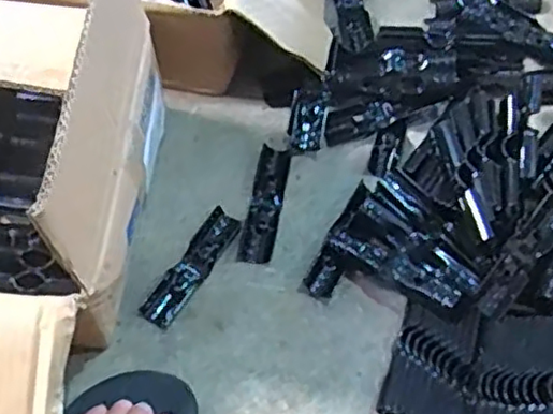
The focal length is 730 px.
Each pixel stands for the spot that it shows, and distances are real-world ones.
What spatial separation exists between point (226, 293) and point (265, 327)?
1.98 inches

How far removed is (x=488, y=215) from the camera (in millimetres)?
679

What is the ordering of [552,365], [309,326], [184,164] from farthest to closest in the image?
[184,164]
[309,326]
[552,365]

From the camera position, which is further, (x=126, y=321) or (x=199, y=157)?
(x=199, y=157)

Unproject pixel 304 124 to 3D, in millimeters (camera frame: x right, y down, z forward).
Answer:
(29, -86, 763)

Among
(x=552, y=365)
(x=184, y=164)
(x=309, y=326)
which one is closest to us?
(x=552, y=365)

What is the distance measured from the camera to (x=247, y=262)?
0.70 metres

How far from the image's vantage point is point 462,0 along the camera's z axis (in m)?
0.86

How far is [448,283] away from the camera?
0.66 m

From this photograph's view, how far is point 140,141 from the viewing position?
0.62m

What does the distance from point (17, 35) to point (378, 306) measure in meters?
0.43

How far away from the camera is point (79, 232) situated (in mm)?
520

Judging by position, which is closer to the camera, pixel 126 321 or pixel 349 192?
pixel 126 321

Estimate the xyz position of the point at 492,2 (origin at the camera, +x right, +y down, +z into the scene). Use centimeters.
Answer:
(24.7, -23.4, 83.7)

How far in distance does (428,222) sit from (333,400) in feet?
0.62

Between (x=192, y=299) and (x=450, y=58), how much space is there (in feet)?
1.24

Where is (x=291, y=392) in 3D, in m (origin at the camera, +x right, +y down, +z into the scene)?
(0.013, 0.165, 0.649)

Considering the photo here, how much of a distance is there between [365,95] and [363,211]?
0.14 metres

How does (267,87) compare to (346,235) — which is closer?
(346,235)

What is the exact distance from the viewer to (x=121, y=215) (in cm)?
59.0

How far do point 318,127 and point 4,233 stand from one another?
0.33 metres

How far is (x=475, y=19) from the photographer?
821 mm

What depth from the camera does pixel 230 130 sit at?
78.2 centimetres
